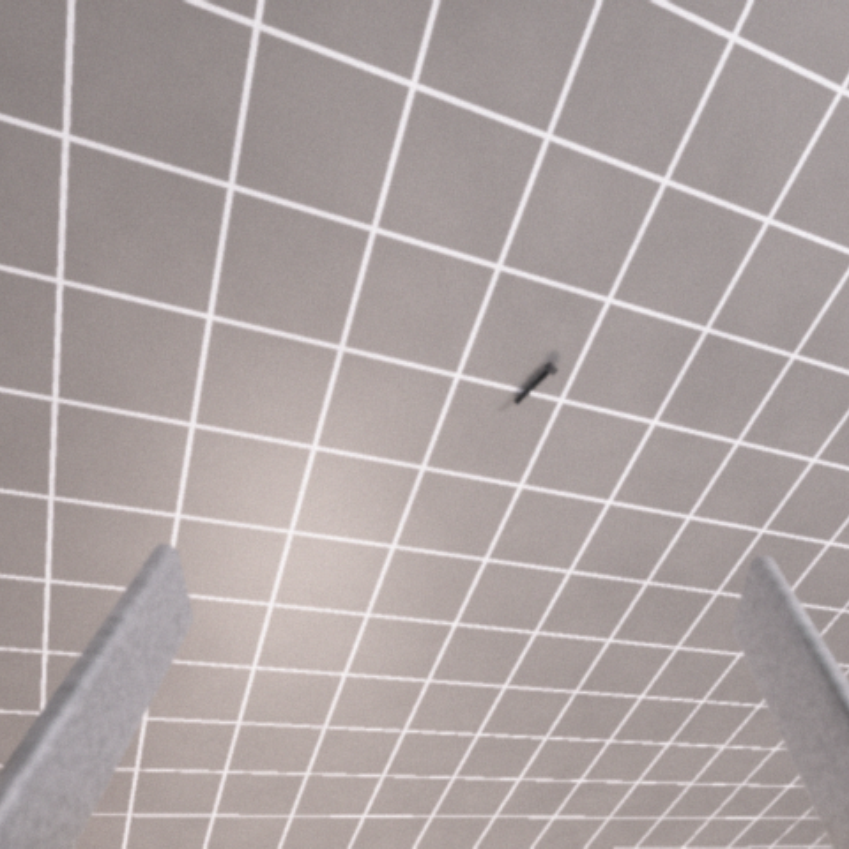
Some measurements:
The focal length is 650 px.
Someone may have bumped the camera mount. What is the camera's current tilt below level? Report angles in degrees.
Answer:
57
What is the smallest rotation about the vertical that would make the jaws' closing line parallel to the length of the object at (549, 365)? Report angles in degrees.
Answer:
47
